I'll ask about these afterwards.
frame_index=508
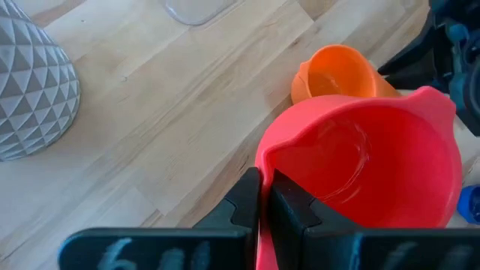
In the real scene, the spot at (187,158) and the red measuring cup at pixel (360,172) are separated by 7.0 inches, point to point.
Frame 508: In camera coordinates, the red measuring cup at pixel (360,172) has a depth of 5.4 inches.
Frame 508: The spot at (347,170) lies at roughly 5.5 inches from the camera.
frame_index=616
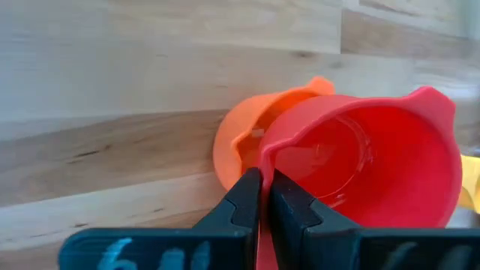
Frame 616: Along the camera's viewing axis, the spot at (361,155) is 5.4 inches out.
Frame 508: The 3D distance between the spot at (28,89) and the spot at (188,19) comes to 7.0 inches.
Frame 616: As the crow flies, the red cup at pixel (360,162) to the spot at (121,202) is 5.7 inches.
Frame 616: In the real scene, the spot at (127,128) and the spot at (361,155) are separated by 5.5 inches, point to point.
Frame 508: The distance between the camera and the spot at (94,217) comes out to 9.3 inches.
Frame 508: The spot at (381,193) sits 5.1 inches from the camera.
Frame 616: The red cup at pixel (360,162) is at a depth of 5.4 inches.
